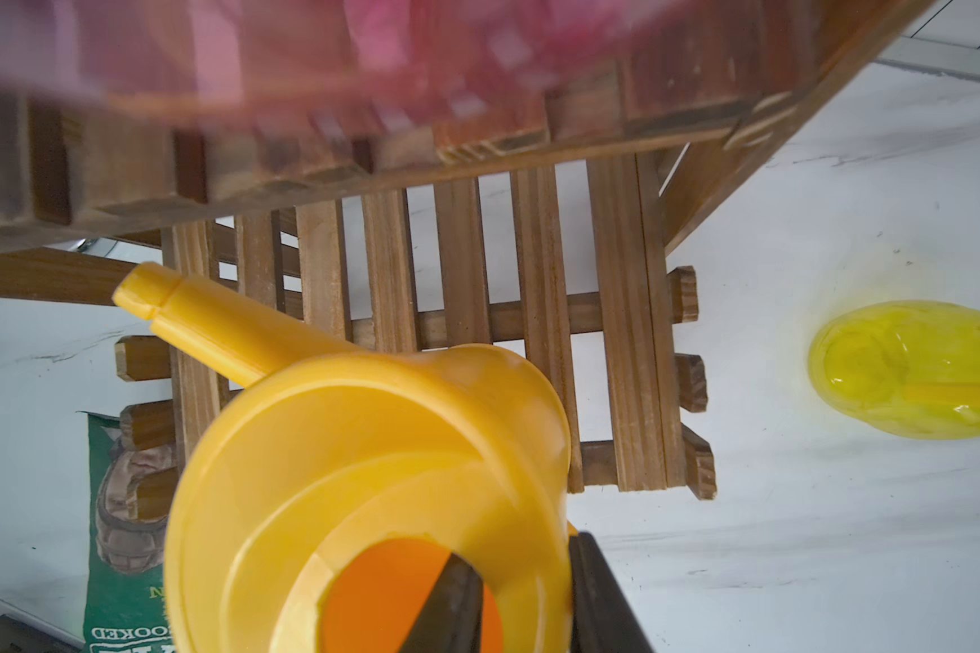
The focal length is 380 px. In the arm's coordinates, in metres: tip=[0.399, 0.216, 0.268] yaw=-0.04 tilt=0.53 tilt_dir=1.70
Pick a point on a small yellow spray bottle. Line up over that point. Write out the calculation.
Small yellow spray bottle: at (929, 369)
Spot straight below the gripper: (527, 553)
Gap right in the image ≈ 0.221 m
Gap up in the image ≈ 0.044 m
Image right, in the arm's axes = (cos(yaw), sin(yaw)) = (cos(-0.04), sin(-0.04)) = (0.999, -0.040)
Image up, in the arm's axes = (-sin(yaw), cos(yaw)) = (0.040, 0.999)
Move = gap right × image right + gap up × image up = 0.221 × (0.999, -0.040) + 0.044 × (0.040, 0.999) = (0.223, 0.035) m
Goal = tip + move = (0.399, 0.216) + (0.223, 0.035) = (0.622, 0.251) m
Distance to move = √(0.223² + 0.035²) = 0.226 m
Already lined up (within 0.02 m)? 0.226 ≥ 0.02, so no
